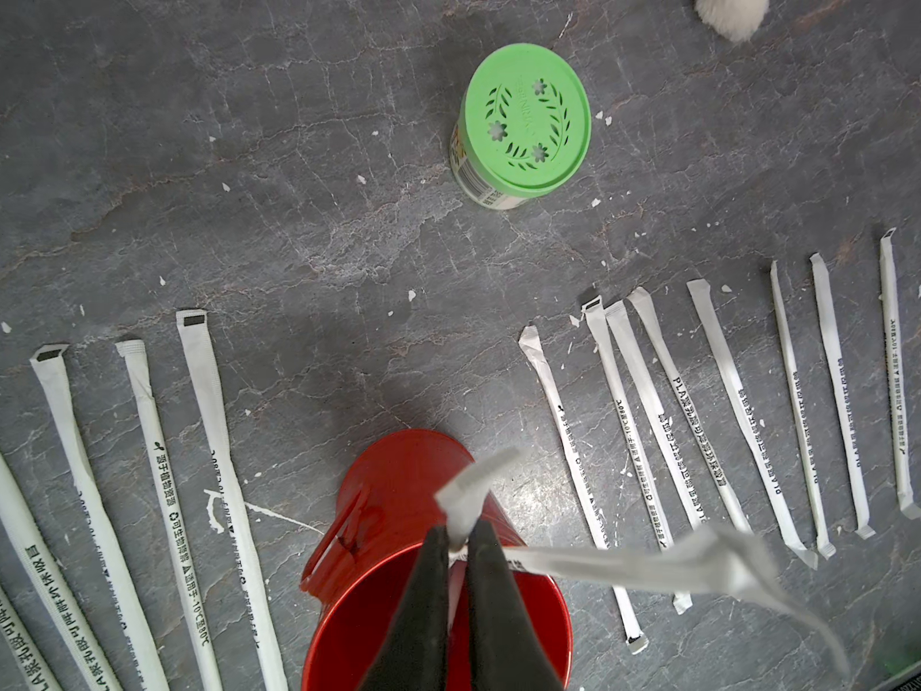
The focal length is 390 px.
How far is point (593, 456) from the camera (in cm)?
26.9
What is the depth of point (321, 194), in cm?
22.2
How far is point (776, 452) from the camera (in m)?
0.30
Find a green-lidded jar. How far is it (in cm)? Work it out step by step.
Pixel: (519, 142)
Edge pixels: (460, 111), (587, 148)
Size in pixels = √((587 − 460)² + (148 − 111)²) = 132 px
Physical size ≈ 6.8 cm
Depth = focal length × physical size ÷ size in pixels = 390 × 6.8 ÷ 132 = 20.1 cm
